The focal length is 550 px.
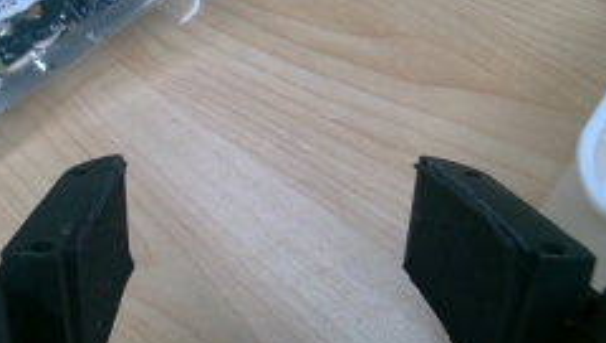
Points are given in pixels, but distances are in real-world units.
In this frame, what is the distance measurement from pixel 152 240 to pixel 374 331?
0.067 m

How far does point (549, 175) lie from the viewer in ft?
0.615

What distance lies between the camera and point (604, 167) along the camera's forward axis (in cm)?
18.6

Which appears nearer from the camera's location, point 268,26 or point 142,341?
point 142,341

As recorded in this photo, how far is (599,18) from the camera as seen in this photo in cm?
23.3

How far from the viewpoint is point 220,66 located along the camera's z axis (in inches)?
7.81

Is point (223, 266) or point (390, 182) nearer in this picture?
point (223, 266)

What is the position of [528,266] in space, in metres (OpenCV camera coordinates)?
(0.029, 0.012, 0.077)

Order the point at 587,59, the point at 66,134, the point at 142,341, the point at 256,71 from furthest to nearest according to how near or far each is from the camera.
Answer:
the point at 587,59 → the point at 256,71 → the point at 66,134 → the point at 142,341

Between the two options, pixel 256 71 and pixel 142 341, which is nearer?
pixel 142 341

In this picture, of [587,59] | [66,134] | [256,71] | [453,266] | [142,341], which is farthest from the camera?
[587,59]

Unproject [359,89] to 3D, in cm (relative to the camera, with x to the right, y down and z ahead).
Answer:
(1.9, -2.9, 19.9)

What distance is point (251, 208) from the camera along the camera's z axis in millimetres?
167

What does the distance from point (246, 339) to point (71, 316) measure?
3.21 inches

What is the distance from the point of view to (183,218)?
163 millimetres

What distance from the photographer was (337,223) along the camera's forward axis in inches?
6.61

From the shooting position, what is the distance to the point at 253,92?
0.193 meters

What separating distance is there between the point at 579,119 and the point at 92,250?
17.8 centimetres

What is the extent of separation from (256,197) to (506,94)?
0.323ft

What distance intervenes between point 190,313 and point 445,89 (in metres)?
0.119

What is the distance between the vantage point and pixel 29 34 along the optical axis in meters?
0.178

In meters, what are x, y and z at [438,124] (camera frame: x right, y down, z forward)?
(0.044, -0.016, 0.194)

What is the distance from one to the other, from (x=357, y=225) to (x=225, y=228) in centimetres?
3.9
